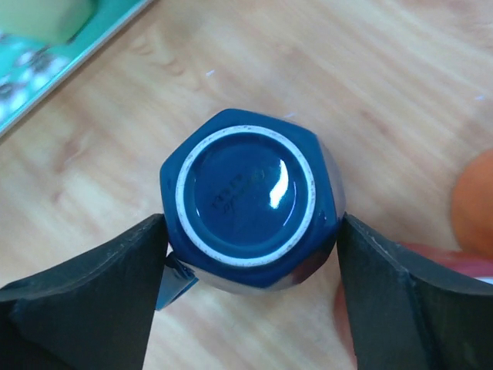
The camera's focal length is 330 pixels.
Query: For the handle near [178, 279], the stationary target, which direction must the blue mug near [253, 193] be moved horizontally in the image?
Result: left
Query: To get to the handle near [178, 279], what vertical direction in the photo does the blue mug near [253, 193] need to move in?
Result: down
